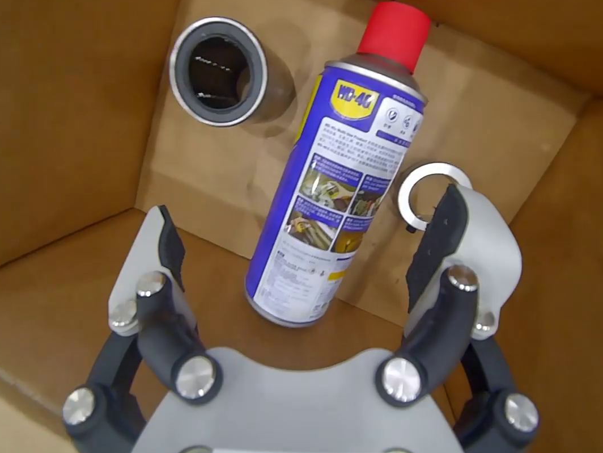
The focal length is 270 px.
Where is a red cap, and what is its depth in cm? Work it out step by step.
Location: (395, 37)
Edge pixels: (368, 23), (423, 44)
Span in the image = √((423 - 368)² + (44 - 23)²) = 59 px
Physical span ≈ 3.1 cm
Depth = focal length × physical span / span in the image = 270 × 3.1 / 59 = 14.2 cm
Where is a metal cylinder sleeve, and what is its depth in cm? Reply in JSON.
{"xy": [219, 71], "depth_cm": 15.5}
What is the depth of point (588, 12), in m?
0.093
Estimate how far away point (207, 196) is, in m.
0.225
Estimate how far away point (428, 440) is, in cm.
4.8
